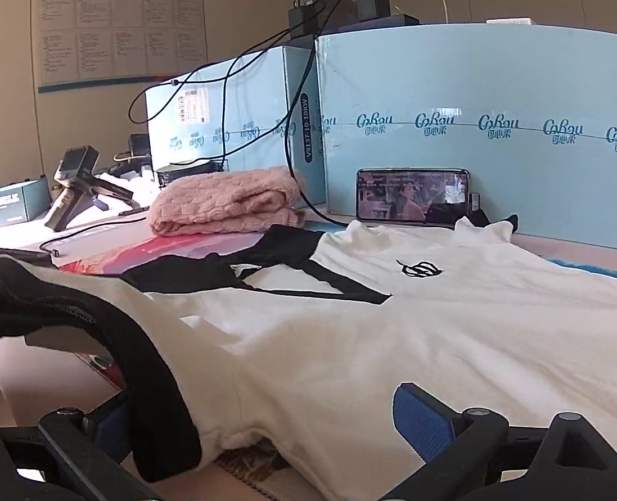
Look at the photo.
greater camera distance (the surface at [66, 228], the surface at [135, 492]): the surface at [66, 228]
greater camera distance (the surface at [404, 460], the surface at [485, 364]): the surface at [485, 364]
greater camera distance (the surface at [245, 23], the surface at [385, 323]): the surface at [245, 23]
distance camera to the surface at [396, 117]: 56.6 cm
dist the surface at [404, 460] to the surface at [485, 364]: 9.0 cm
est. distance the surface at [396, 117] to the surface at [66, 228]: 62.8 cm
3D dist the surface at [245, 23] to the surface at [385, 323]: 317.0 cm
